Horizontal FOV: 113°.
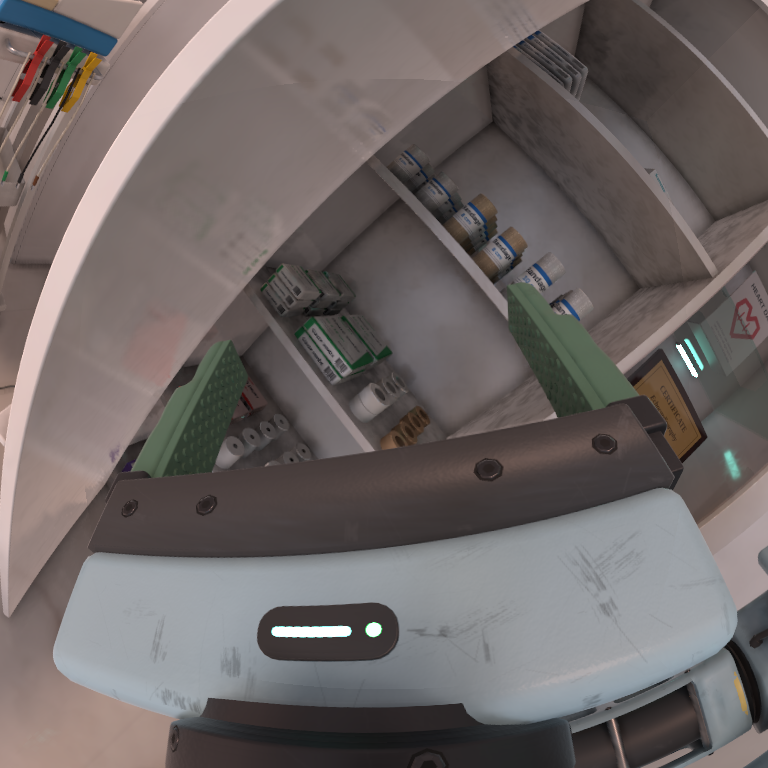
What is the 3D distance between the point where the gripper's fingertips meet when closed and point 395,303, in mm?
778

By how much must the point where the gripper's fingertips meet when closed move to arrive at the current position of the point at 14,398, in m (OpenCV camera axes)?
(-0.209, 0.029, 0.002)

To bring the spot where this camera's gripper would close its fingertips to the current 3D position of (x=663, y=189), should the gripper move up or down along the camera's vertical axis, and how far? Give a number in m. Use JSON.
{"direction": "up", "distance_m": 0.304}

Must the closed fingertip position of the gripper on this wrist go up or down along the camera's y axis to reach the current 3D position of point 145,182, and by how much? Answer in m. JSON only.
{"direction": "up", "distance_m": 0.058}

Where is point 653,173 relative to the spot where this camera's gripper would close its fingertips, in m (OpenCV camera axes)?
(0.447, -0.324, 0.312)

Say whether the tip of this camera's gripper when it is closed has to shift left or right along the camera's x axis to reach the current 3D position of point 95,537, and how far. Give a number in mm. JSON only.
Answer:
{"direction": "left", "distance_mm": 54}

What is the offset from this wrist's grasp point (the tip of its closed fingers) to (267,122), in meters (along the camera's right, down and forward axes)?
(-0.053, -0.113, 0.010)

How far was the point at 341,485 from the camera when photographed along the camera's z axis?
0.063 metres

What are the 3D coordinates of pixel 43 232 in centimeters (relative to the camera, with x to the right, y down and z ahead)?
(-121.3, -54.0, 93.3)

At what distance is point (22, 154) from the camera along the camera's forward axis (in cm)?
54.9

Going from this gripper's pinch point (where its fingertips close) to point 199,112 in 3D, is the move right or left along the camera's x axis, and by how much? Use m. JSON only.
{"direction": "left", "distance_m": 0.062}

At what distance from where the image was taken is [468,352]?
879mm

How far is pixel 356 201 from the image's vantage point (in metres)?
0.743

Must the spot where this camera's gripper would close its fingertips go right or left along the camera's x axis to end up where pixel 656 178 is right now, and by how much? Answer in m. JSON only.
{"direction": "right", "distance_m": 0.455}

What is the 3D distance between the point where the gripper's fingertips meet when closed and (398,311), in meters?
0.775

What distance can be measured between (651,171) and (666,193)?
0.048 m

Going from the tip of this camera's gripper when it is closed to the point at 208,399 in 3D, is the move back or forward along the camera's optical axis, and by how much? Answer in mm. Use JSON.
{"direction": "back", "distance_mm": 26}

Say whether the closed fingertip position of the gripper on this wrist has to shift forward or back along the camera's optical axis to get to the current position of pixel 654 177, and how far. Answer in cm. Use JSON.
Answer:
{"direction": "forward", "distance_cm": 31.5}
